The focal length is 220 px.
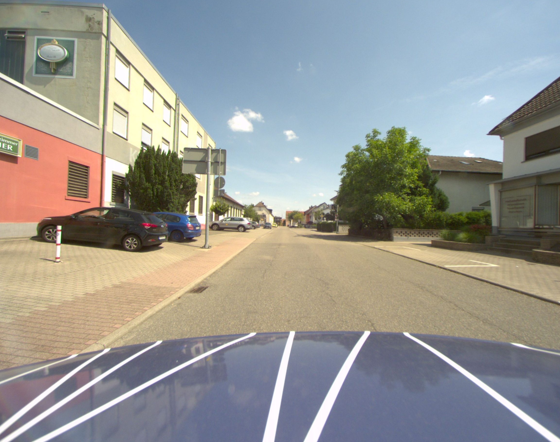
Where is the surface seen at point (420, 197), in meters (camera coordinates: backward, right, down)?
(-18.15, 12.06, -2.01)

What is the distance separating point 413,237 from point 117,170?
20.1 m

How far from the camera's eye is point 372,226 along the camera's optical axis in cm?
2078

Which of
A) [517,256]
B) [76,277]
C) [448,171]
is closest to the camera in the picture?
[76,277]

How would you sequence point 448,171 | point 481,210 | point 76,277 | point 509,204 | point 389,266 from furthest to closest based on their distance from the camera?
point 481,210
point 448,171
point 509,204
point 389,266
point 76,277

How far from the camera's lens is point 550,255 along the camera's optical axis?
701 centimetres

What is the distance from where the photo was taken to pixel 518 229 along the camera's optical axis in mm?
11502

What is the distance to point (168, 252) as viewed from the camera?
960 centimetres

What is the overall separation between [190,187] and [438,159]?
2510cm

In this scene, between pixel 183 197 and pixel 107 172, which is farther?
pixel 183 197

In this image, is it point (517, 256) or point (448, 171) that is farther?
point (448, 171)

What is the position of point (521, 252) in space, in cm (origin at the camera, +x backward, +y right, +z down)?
(-872, 1022, 132)

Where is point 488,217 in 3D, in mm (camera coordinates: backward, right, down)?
(-16871, 16853, -265)

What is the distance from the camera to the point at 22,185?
27.6 feet

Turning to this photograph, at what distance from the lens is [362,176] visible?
68.2 ft

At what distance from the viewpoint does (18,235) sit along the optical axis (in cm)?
826

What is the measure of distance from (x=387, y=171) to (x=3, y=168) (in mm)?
20414

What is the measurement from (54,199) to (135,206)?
16.0 feet

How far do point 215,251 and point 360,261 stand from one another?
6435mm

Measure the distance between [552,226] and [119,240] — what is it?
19604mm

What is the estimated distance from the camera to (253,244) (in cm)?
1388

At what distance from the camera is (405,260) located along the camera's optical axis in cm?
888

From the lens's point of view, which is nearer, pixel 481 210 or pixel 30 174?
pixel 30 174
